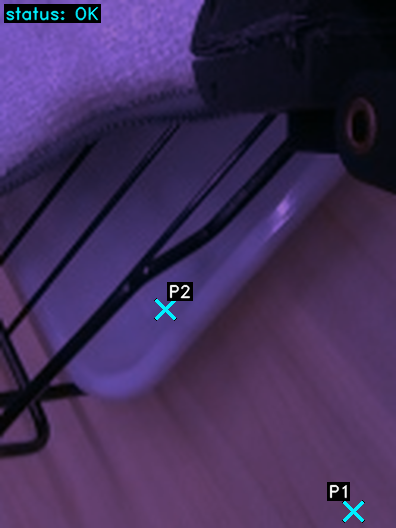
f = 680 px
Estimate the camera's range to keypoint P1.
That's 16.8 centimetres.
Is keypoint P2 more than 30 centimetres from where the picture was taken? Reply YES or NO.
NO
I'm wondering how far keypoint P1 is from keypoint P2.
6.2 centimetres
